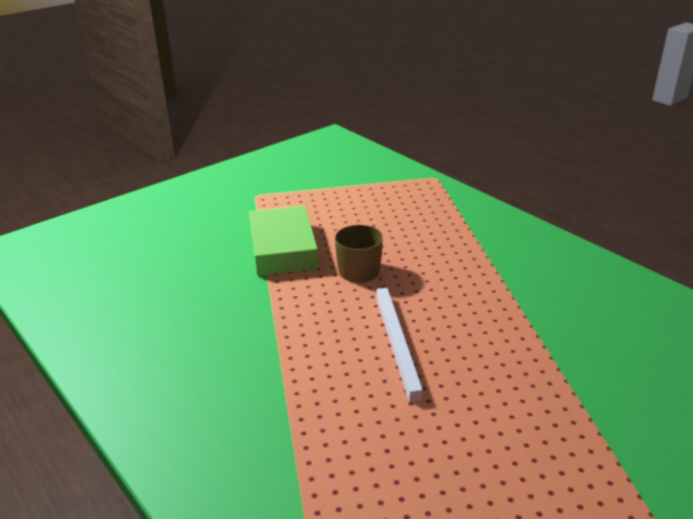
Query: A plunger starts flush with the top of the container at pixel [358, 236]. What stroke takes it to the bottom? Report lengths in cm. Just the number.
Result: 4.4
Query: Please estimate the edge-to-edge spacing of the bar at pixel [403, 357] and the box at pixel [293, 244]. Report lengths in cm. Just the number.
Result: 9.3
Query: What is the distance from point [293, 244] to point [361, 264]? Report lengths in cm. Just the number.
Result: 9.2
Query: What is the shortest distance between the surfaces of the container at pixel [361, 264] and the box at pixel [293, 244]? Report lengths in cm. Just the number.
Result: 2.2
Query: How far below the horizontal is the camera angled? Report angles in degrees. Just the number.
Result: 33
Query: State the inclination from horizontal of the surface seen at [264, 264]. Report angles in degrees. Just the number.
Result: 90
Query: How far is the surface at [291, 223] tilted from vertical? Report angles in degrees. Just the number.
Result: 90
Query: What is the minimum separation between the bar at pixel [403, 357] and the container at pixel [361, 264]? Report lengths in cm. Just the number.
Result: 3.3
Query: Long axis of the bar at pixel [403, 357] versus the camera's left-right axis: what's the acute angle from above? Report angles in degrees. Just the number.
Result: 81
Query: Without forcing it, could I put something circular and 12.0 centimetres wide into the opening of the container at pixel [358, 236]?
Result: No
